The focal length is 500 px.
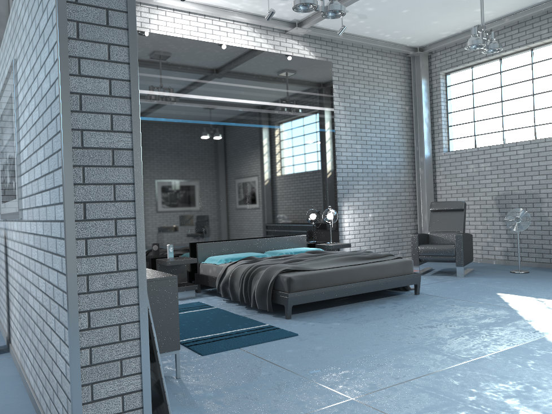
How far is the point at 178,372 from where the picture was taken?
3.32m

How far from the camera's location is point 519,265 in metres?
7.37

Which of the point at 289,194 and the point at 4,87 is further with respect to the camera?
the point at 289,194

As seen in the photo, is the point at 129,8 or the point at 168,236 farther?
the point at 168,236

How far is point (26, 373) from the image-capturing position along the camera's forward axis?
328 cm

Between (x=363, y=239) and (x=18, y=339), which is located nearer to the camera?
(x=18, y=339)

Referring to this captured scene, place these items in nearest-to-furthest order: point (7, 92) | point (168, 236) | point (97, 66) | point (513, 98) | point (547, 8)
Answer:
point (97, 66) → point (7, 92) → point (168, 236) → point (547, 8) → point (513, 98)

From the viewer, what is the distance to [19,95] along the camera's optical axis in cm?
308

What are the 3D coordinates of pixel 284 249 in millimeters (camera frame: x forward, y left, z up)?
(7538, -124, -637)

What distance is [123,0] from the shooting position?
6.85ft

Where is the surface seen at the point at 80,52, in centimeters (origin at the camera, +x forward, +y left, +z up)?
(199, 78, 62)

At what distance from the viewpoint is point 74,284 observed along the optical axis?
195 cm

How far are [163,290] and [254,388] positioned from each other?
2.80 feet

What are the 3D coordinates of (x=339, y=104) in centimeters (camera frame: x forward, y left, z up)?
(858, -109, 176)

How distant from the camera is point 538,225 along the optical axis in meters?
7.79

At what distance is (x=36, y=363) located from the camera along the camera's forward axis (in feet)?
9.32

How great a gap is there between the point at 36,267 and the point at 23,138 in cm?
83

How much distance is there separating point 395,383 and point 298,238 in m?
4.68

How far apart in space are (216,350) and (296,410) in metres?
1.33

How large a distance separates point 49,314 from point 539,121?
25.8ft

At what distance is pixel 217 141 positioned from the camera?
7.14m

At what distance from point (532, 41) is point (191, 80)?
5322 mm

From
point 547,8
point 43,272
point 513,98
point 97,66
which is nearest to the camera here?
point 97,66
